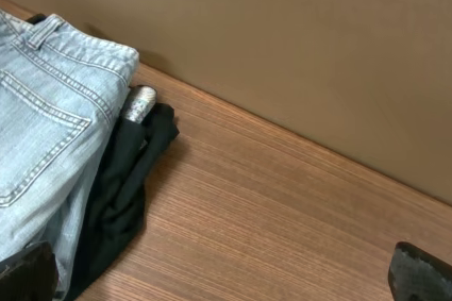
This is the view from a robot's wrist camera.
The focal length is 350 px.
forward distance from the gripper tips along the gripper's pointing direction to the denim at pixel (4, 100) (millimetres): 274
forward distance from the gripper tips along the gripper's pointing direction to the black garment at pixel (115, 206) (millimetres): 219
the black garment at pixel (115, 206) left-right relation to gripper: left
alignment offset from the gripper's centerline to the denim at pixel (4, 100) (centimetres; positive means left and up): (+23.6, -5.2)
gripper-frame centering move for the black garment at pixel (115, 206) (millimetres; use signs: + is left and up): (+115, -150)
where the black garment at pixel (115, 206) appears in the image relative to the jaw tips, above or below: above
